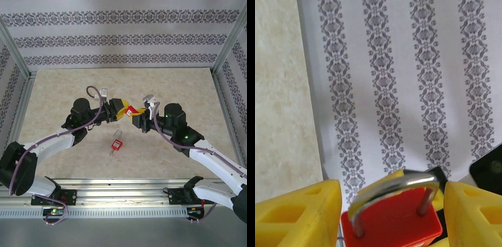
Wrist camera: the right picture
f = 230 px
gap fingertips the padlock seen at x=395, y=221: 1.2cm
